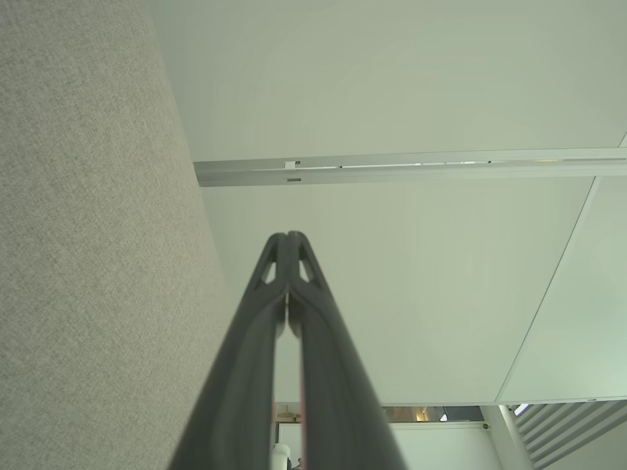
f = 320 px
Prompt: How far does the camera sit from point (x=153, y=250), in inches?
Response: 10.5 in

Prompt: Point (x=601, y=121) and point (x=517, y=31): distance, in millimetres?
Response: 254 mm

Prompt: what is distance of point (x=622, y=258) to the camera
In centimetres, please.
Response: 87.2 cm

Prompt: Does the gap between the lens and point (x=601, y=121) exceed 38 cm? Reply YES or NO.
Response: YES

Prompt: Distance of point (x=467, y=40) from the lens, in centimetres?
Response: 57.3 cm

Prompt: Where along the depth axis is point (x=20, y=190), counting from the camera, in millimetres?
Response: 137 mm

